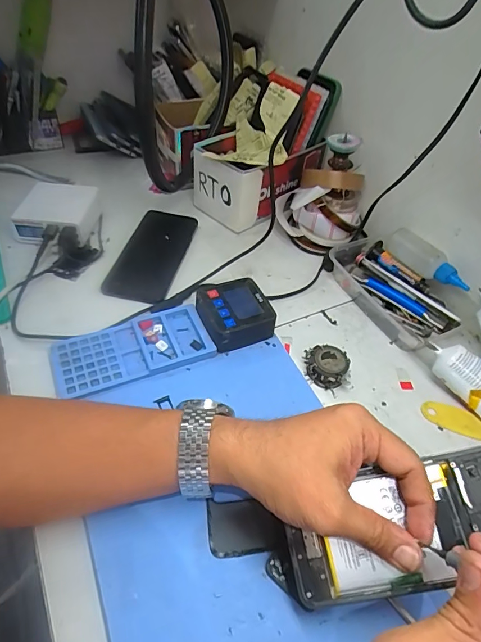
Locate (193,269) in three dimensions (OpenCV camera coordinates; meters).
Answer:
(-0.057, -0.062, 0.486)

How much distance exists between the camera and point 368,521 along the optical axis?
0.25 m

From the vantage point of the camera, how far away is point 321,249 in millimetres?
551

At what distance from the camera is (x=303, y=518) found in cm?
24.1

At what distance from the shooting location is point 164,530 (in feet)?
0.96

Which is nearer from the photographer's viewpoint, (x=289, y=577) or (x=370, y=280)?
(x=289, y=577)

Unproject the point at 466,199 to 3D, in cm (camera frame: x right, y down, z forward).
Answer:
(24.6, -13.3, 43.8)

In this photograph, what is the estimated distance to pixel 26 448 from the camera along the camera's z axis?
0.865 ft

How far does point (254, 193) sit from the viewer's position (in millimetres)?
522

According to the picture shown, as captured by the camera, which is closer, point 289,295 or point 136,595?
point 136,595

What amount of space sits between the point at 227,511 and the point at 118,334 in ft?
0.66

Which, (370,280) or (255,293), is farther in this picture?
(370,280)

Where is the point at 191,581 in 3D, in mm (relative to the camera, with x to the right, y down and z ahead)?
(-34, 180, 277)

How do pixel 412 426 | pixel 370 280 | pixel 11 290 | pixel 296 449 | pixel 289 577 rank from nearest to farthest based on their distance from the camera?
pixel 296 449, pixel 289 577, pixel 412 426, pixel 11 290, pixel 370 280

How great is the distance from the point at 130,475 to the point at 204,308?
193mm

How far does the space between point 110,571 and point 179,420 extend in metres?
0.11

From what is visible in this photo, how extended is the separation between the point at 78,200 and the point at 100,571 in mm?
437

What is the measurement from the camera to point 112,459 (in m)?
0.27

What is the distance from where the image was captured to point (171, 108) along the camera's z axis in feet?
2.07

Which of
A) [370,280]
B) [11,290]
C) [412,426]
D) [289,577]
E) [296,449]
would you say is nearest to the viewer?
[296,449]

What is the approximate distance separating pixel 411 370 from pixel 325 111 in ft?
1.18

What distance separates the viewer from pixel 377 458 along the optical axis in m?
0.26

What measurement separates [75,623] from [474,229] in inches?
19.89
